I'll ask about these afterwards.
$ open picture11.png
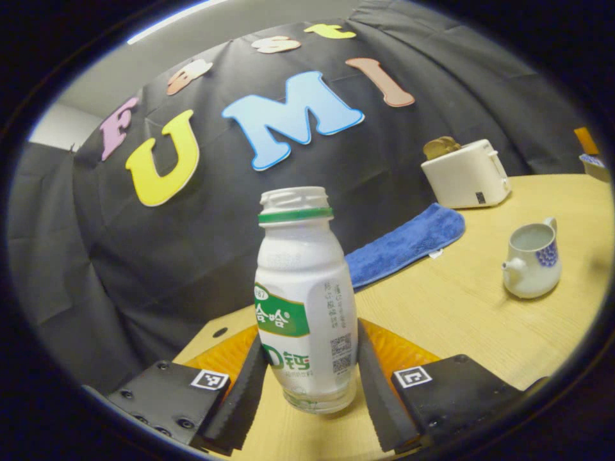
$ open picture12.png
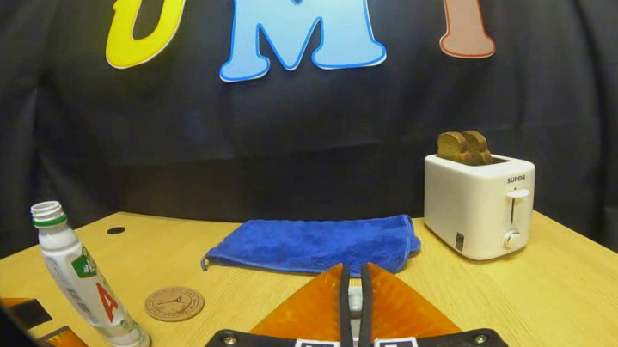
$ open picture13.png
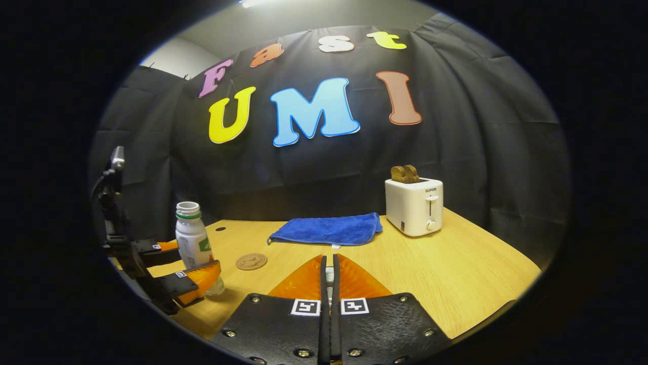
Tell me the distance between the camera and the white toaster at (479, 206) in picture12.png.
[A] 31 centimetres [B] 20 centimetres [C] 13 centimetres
[A] 31 centimetres
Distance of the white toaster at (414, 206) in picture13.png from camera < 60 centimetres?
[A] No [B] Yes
[B] Yes
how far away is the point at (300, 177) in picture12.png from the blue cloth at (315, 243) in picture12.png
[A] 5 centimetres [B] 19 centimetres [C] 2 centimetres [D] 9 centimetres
[B] 19 centimetres
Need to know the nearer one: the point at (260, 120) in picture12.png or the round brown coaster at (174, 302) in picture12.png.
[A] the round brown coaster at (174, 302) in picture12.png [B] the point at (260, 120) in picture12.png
[A] the round brown coaster at (174, 302) in picture12.png
